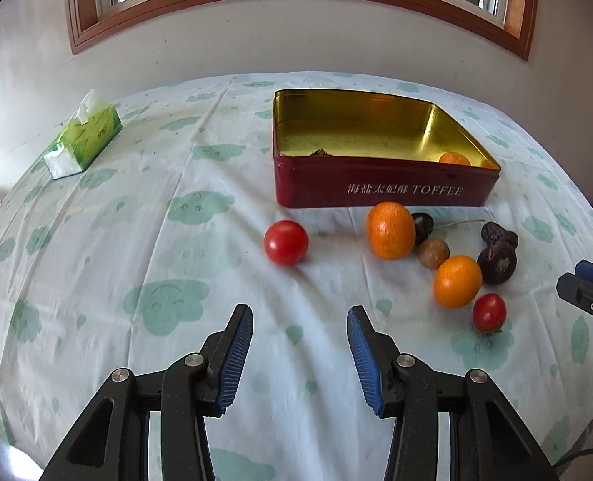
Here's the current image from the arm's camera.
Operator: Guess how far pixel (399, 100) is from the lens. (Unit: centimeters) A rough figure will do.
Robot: 30
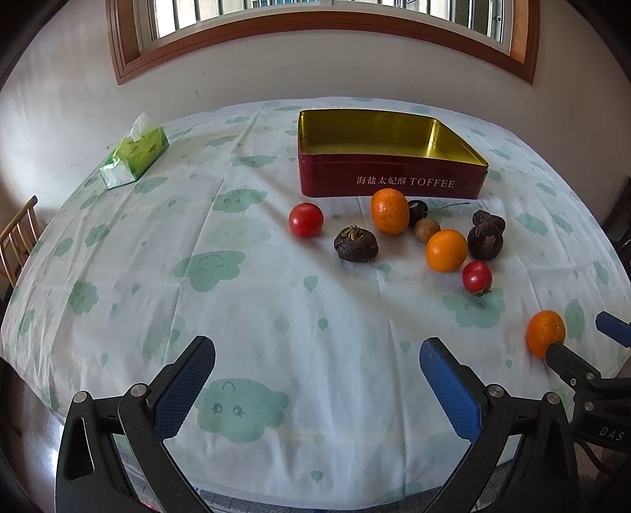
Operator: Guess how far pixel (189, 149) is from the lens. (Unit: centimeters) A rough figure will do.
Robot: 37
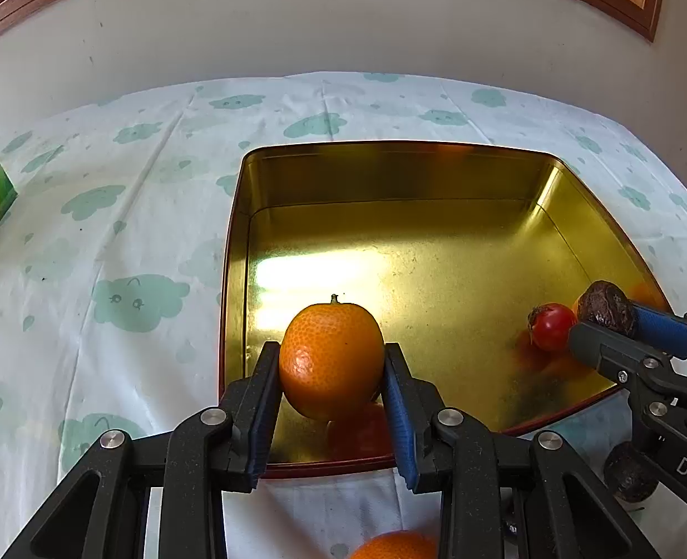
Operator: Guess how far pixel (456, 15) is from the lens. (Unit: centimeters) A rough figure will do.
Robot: 44
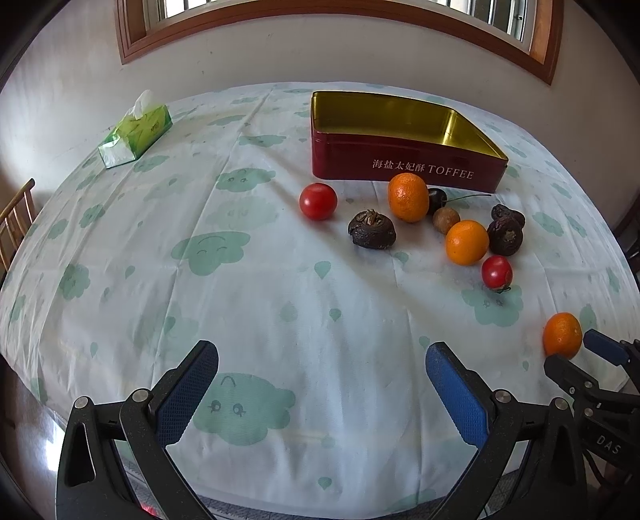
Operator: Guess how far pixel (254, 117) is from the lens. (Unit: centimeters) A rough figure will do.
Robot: 35
